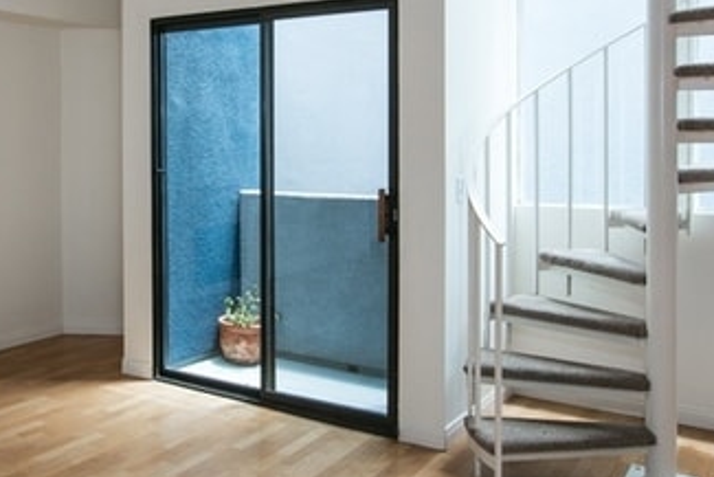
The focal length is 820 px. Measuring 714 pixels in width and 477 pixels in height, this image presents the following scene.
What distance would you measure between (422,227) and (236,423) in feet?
4.29

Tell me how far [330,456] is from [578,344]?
164 centimetres

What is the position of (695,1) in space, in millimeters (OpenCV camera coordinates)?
(1624, -1167, 4225)

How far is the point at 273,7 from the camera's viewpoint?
404 centimetres

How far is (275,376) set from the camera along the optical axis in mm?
4317

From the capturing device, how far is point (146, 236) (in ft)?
15.0

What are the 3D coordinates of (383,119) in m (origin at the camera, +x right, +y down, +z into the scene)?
(0.12, -0.56, 3.88)

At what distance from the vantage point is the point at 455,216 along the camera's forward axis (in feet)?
12.7

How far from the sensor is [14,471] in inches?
131

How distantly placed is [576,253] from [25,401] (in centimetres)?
284

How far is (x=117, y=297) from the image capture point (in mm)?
5682

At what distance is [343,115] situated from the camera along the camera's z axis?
3.99 meters

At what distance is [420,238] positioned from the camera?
384 centimetres

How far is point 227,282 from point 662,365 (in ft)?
6.89

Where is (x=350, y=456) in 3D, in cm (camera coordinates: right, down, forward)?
(-5, 93, 374)

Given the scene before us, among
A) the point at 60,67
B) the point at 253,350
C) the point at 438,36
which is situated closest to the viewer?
the point at 438,36

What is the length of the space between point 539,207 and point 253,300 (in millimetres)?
1598

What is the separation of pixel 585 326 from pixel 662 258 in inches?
17.0

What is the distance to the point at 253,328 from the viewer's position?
4477 mm

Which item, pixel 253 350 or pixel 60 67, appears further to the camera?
pixel 60 67

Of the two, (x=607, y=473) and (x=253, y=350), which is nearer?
(x=607, y=473)

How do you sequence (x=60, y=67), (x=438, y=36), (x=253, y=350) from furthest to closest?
(x=60, y=67)
(x=253, y=350)
(x=438, y=36)
